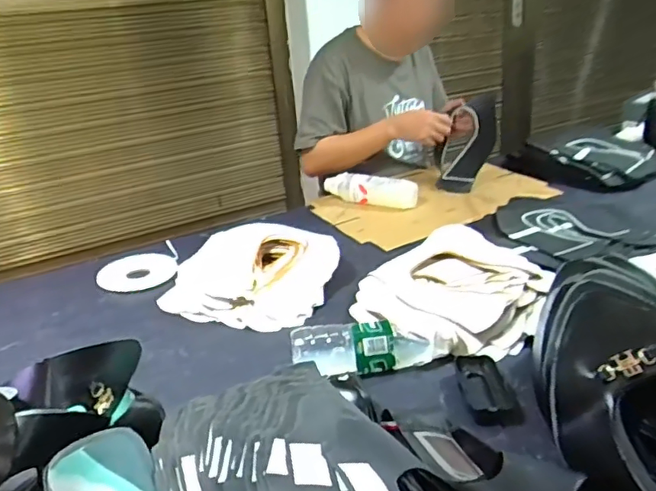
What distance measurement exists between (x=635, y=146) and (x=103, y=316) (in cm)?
134.6

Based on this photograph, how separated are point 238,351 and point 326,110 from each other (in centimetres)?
80.7

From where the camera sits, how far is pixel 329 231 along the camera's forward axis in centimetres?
116.5

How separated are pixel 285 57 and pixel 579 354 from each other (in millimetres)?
1887

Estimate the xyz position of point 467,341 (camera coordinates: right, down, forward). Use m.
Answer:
(0.192, 0.133, 0.756)

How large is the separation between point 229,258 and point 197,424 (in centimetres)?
39.8

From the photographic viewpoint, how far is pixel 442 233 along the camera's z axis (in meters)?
0.925

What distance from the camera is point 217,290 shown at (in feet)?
2.971

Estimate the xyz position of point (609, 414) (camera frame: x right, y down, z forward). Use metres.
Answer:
(0.261, 0.157, 0.510)

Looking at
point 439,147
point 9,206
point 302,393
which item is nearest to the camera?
point 302,393

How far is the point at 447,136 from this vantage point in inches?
53.01

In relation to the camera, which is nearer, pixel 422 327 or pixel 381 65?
pixel 422 327

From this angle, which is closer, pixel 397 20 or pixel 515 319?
pixel 515 319

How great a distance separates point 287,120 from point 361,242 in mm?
1253

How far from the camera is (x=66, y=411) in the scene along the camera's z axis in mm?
527

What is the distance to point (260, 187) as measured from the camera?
232.6 centimetres

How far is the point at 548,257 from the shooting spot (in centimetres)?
97.6

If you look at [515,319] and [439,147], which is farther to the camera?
[439,147]

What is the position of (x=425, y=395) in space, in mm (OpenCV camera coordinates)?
(121, 187, 686)

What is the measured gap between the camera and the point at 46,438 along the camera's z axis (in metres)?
0.505

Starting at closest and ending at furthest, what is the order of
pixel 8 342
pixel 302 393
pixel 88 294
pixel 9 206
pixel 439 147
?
pixel 302 393 < pixel 8 342 < pixel 88 294 < pixel 439 147 < pixel 9 206

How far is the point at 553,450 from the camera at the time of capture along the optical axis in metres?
0.567

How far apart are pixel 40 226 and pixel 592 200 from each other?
1799mm
